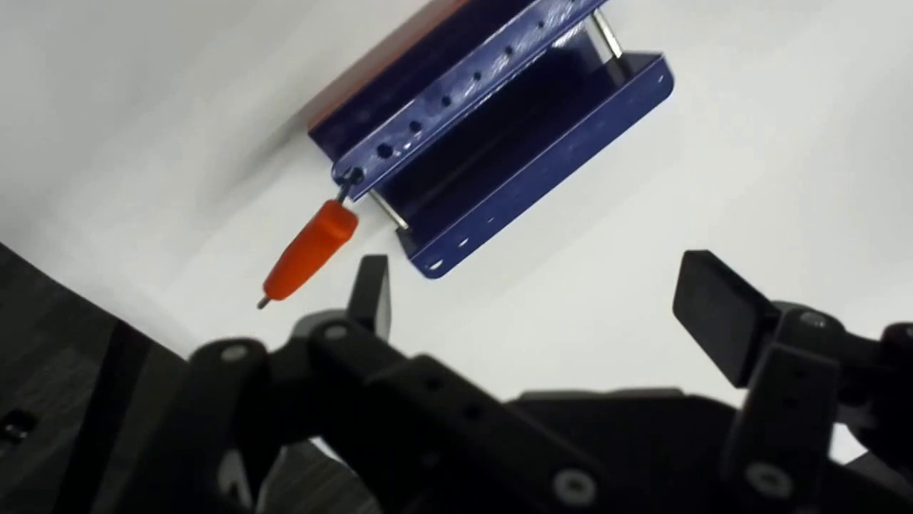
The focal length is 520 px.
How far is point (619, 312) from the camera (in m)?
0.442
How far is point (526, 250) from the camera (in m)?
0.401
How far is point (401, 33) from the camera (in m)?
0.307
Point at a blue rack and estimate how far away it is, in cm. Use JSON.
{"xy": [429, 115], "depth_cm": 28.5}
